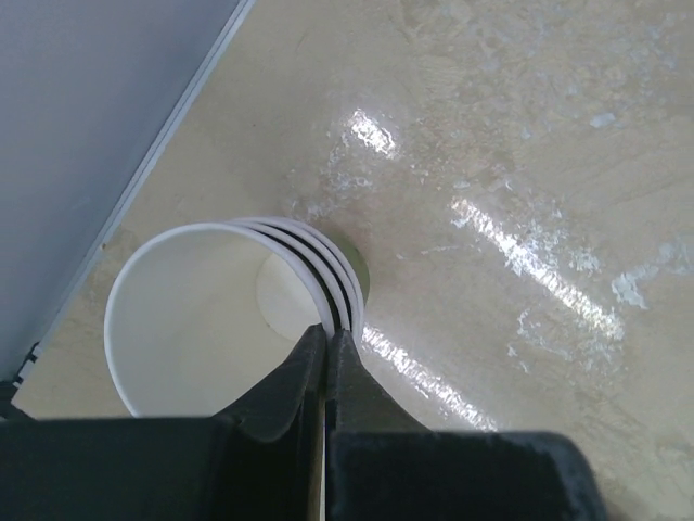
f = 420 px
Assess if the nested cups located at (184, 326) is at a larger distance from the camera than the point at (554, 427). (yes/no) no
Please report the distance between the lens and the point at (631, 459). 33.5 cm
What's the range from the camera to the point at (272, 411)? 7.5 cm
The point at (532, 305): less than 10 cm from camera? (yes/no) no
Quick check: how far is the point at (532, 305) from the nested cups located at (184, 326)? 25.2 cm
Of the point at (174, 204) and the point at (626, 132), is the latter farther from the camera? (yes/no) no
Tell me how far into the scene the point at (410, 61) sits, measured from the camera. 29.8 cm
